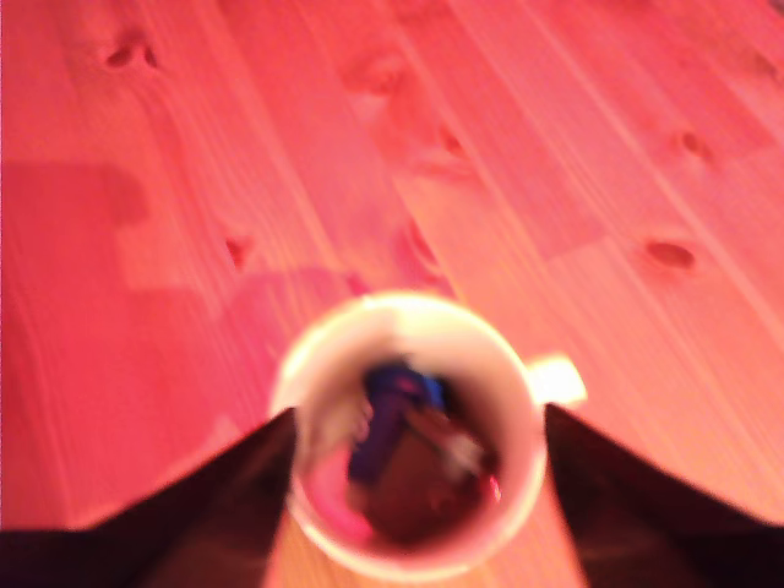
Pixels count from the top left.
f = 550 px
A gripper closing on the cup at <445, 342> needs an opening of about 8.3 cm.
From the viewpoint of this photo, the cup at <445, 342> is 19.1 cm away.
